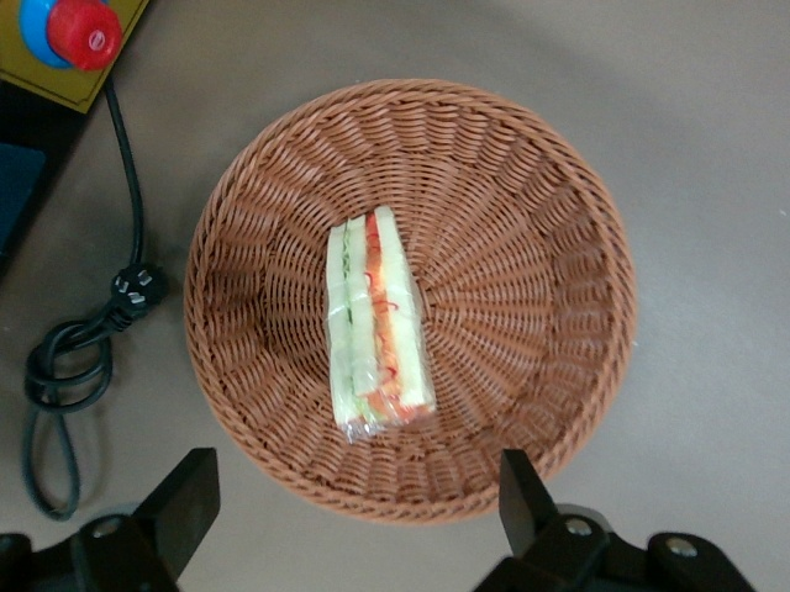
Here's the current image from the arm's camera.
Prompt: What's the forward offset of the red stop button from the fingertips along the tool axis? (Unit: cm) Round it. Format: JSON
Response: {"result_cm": 15}

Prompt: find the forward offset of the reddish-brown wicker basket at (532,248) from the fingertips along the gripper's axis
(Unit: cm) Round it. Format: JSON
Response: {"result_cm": 19}

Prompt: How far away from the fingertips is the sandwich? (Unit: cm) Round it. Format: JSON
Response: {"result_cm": 11}

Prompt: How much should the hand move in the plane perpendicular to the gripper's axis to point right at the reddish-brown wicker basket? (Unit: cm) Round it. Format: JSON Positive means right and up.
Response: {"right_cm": 11, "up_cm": 6}

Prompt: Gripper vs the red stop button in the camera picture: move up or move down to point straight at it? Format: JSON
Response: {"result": "up"}

